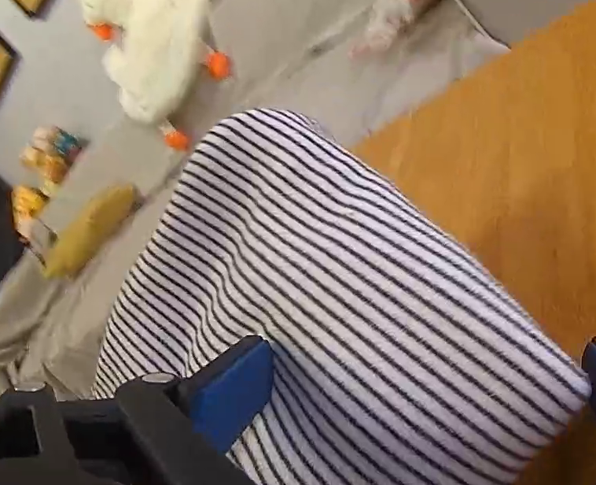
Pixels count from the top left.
Q: does point (16,53) exceed 0.91 meters in distance from the camera
A: yes
Q: does point (162,426) exceed 0.06 meters in distance from the camera
A: yes
Q: does point (299,205) exceed 0.3 meters in distance from the camera
A: no
